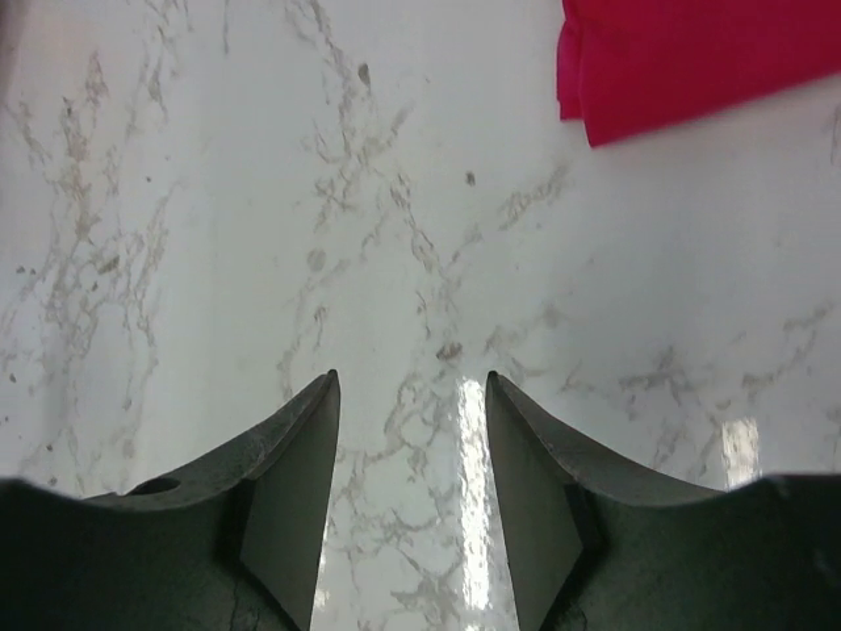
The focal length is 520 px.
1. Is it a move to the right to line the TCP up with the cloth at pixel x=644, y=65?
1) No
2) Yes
2
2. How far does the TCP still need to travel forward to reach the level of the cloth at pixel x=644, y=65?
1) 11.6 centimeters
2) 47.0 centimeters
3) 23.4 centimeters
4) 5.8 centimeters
1
